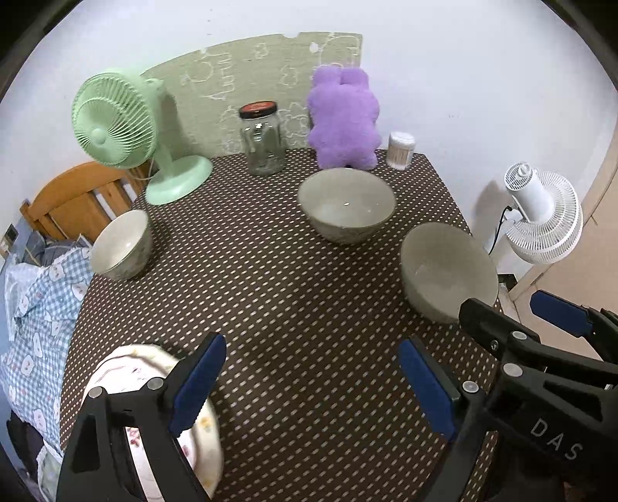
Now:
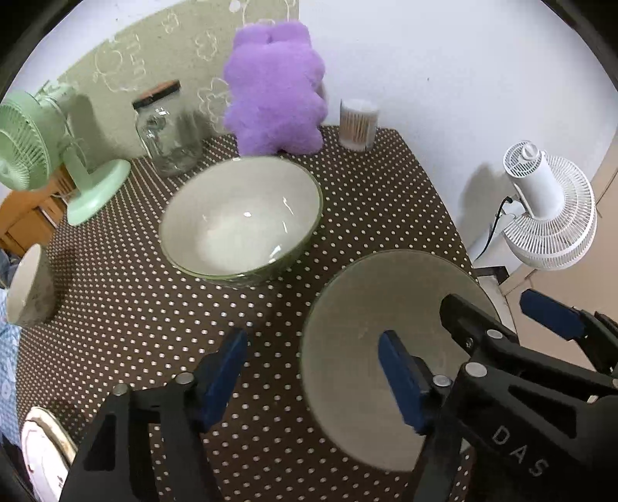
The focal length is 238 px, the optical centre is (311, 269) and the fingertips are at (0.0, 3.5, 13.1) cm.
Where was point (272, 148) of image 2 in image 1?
[343, 164]
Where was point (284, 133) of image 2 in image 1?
[352, 154]
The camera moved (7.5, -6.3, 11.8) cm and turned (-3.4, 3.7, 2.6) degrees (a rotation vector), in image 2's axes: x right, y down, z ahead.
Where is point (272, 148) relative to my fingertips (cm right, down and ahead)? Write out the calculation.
In image 1: (343, 164)
Lens distortion: too large to triangulate
Depth ≈ 28.5 cm
Right of the camera ≈ -5.3 cm
Down from the camera ≈ -16.1 cm
From the fingertips = (right, down, depth) - fingertips = (-5.3, -16.1, 28.5) - (0.0, 3.5, 13.1) = (-5.3, -19.6, 15.4) cm
Between the fingers? no
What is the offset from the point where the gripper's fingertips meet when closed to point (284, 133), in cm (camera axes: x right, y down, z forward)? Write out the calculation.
In image 1: (352, 154)
Lens distortion: too large to triangulate
Depth ≈ 26.4 cm
Right of the camera ≈ -3.4 cm
Down from the camera ≈ -17.1 cm
From the fingertips = (right, down, depth) - fingertips = (-3.4, -17.1, 26.4) - (0.0, 3.5, 13.1) = (-3.4, -20.6, 13.3) cm
Between the fingers? no
